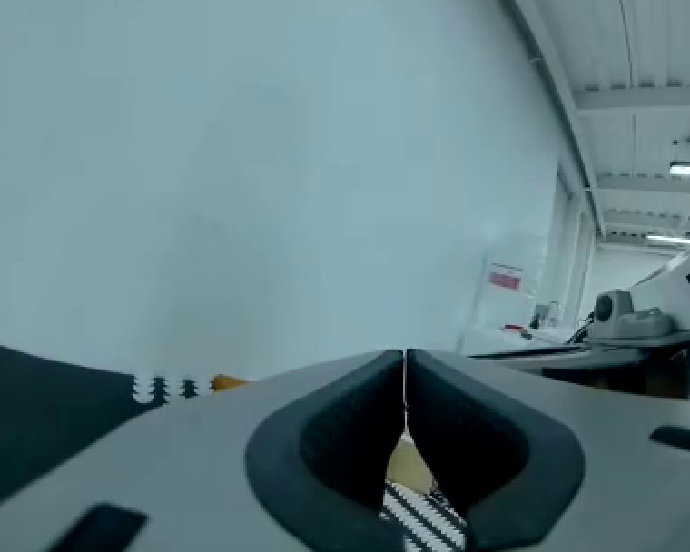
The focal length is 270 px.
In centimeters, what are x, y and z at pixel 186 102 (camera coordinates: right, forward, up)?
(-37.6, 51.7, 36.4)

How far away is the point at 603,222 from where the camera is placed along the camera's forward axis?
354.6 cm

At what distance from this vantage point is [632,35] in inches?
28.67

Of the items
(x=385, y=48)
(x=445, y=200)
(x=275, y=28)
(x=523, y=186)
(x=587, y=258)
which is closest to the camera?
(x=275, y=28)

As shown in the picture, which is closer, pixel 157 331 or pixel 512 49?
pixel 157 331

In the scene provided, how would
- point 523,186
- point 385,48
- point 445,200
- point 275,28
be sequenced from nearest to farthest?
1. point 275,28
2. point 385,48
3. point 445,200
4. point 523,186

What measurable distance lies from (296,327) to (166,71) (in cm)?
72.9

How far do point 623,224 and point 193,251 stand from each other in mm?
5848

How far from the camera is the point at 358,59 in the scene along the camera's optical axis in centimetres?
69.8

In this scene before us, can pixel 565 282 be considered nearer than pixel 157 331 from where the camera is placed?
No

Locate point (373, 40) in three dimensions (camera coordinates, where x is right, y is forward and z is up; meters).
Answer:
(0.059, 0.699, 0.767)

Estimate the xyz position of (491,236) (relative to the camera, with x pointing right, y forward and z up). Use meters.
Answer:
(0.806, 1.370, 0.199)

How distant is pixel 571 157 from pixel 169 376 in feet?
11.965

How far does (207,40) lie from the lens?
0.485 meters

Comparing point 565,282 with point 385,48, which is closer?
point 385,48

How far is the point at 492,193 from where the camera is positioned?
4.265ft

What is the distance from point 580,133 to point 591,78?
603 mm

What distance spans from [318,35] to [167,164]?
0.540 m

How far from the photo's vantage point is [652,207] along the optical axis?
2.570 m

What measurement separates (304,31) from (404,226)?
717mm

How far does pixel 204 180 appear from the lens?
1.952ft

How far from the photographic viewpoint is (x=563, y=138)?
192.7 centimetres

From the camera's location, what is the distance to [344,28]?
638 millimetres
